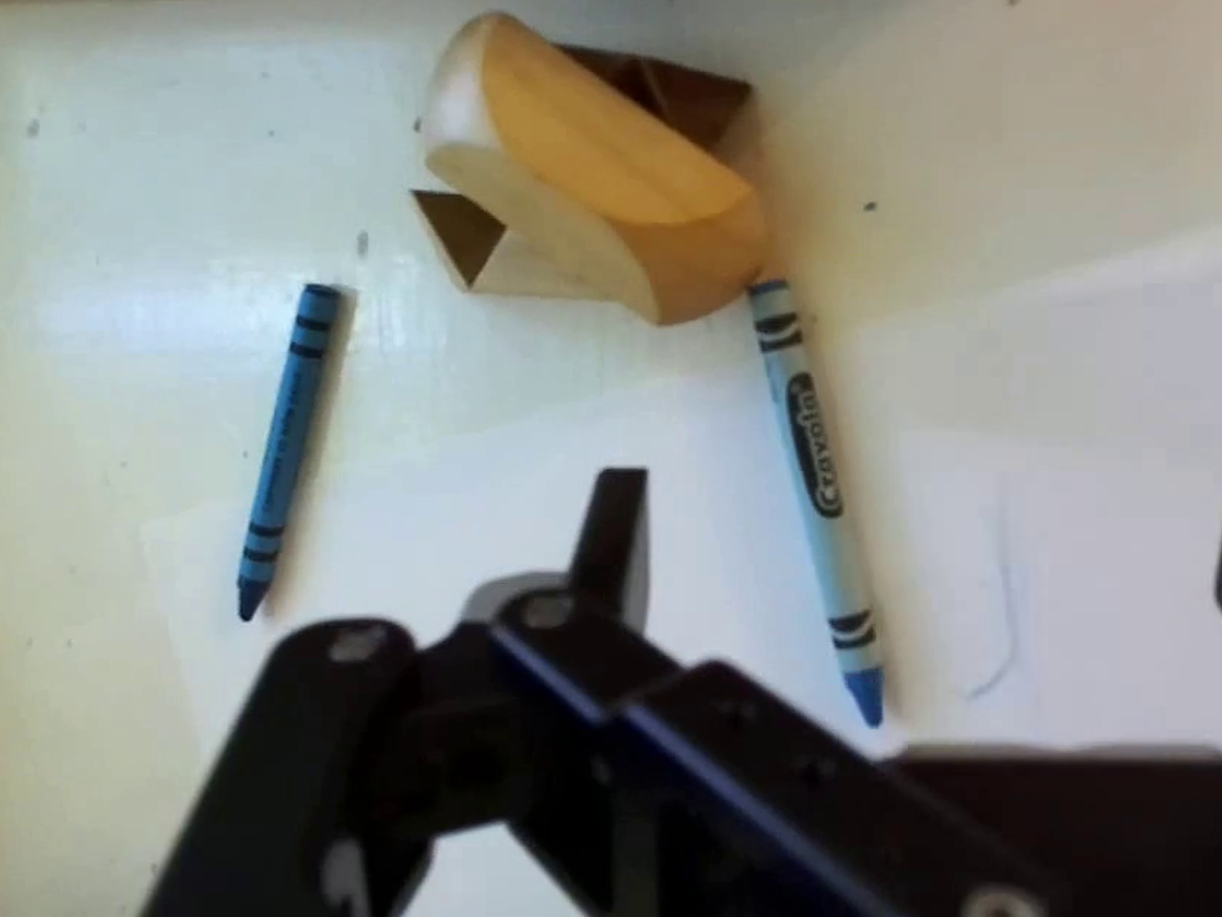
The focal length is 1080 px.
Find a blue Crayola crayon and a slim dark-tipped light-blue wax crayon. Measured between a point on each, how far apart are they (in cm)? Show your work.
Blue Crayola crayon: pixel (775, 313), depth ≈ 21.0 cm
Slim dark-tipped light-blue wax crayon: pixel (319, 302), depth ≈ 24.8 cm
Difference across the image ≈ 10.4 cm
Depth difference = 24.8 - 21.0 = 3.8 cm
Distance = √(difference across the image² + depth difference²) = √(10.4² + 3.8²) = 11.1 cm
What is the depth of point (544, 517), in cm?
23.9
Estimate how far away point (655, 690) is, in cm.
9.5
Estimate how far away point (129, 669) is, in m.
0.286
